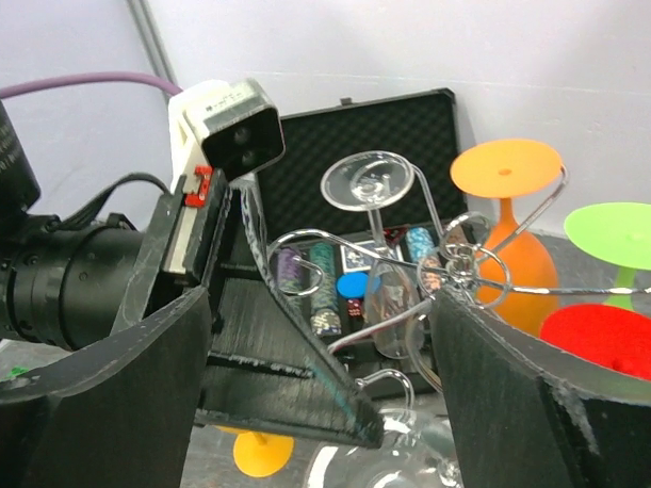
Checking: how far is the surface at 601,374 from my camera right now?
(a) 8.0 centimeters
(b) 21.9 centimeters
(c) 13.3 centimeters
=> a
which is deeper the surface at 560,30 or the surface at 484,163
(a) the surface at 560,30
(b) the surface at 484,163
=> a
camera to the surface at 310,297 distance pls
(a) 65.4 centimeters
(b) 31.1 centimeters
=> a
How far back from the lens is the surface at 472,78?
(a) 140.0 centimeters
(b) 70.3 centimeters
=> b
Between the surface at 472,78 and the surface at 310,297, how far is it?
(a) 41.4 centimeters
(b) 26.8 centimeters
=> a
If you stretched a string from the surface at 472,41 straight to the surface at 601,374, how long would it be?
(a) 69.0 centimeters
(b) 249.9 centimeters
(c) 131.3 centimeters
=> a
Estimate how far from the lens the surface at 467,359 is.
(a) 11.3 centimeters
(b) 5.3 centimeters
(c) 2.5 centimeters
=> a
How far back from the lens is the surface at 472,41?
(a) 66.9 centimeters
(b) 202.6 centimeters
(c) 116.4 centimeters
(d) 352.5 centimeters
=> a
